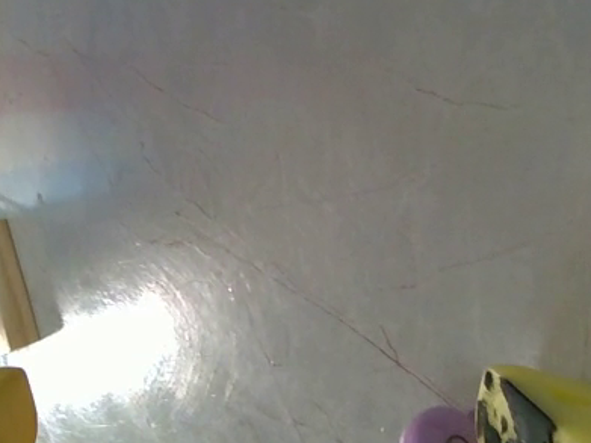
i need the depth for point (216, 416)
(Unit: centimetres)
17.5 centimetres
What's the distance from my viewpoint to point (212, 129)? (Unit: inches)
5.9 inches
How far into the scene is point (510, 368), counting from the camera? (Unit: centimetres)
9.2 centimetres
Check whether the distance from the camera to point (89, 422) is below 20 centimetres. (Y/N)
N
